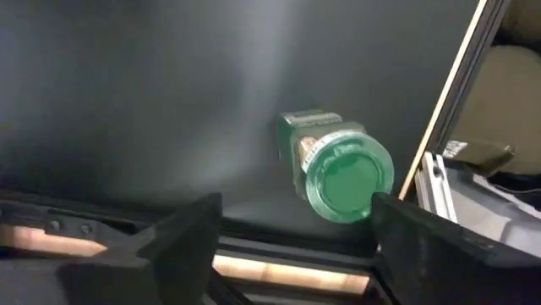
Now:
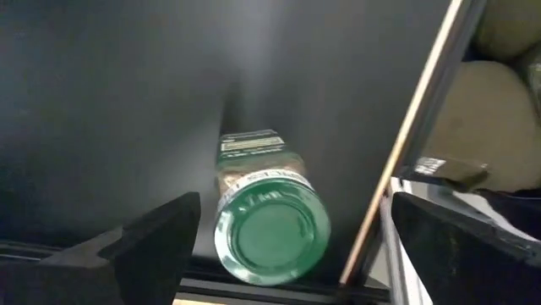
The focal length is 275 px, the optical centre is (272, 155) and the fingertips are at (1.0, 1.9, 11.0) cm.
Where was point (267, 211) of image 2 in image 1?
[347, 162]
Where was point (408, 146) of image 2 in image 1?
[440, 126]
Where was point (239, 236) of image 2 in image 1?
[325, 185]
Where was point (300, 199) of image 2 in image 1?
[372, 152]
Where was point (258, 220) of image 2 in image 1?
[340, 170]
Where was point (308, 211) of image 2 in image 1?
[378, 161]
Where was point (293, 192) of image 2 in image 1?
[367, 146]
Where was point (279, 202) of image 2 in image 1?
[357, 154]
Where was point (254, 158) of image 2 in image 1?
[321, 127]
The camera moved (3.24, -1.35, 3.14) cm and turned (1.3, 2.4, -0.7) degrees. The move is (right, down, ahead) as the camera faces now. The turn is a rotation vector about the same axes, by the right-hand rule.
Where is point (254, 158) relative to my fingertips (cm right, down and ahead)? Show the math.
Match in image 1: (321, 127)
Lens distortion: small
With the camera's turn undone = (321, 127) rotated by (-1.3, -2.4, 0.7) degrees = (309, 134)
Disparity in x = 309 - 254 = 55 px
Pixels from centre = 309 - 272 = 37 px
Depth = (focal length × move right - pixels from centre × move ahead) / disparity = (275 × 3.24 - 37 × 3.14) / 55 = (891 - 116.18) / 55 = 774.82 / 55 = 14.1 cm
Right of the camera = (x - centre x) × depth / focal length = (254 - 272) × 14.1 / 275 = -0.9 cm
Down from the camera = (y - centre y) × depth / focal length = (158 - 155) × 14.1 / 275 = 0.2 cm
Offset = (right, down, depth) - fingertips = (-0.9, 0.2, 14.1) - (1.0, 1.9, 11.0) = (-1.9, -1.7, 3.1) cm
Between the fingers? no
